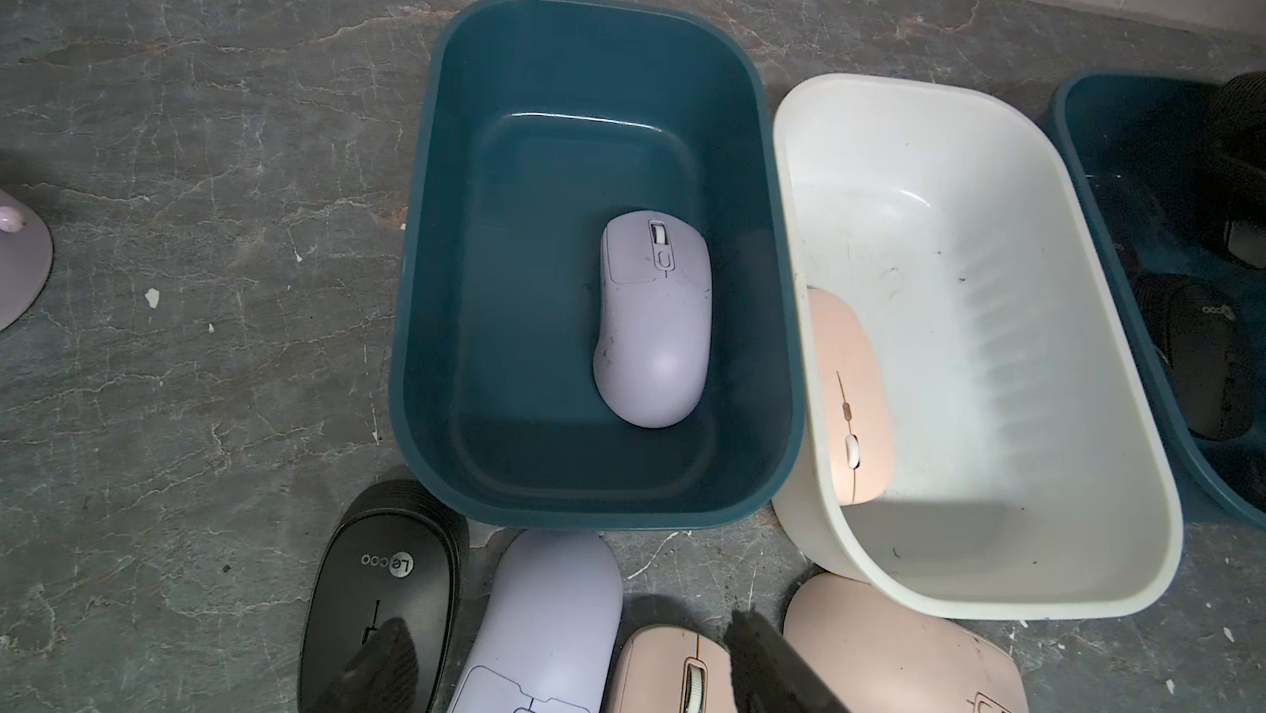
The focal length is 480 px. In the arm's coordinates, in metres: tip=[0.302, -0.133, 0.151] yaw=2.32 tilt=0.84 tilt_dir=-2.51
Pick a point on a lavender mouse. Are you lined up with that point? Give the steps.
Lavender mouse: pixel (535, 678)
Going straight down, the gripper lands at: (543, 612)
Offset right in the picture ≈ -0.002 m
Offset up in the picture ≈ -0.021 m
Picture right, in the arm's axes = (cos(yaw), sin(yaw)) = (cos(2.32), sin(2.32)) = (-0.681, 0.732)
Picture up, in the arm's axes = (-sin(yaw), cos(yaw)) = (-0.732, -0.681)
Move = offset right * picture right + offset up * picture up = -0.002 * (-0.681, 0.732) + (-0.021) * (-0.732, -0.681) = (0.017, 0.013) m
Goal = tip + move = (0.302, -0.133) + (0.017, 0.013) = (0.319, -0.120) m
Distance to move = sqrt(0.017^2 + 0.013^2) = 0.021 m
Lined up (within 0.02 m)? 0.021 >= 0.02, so no
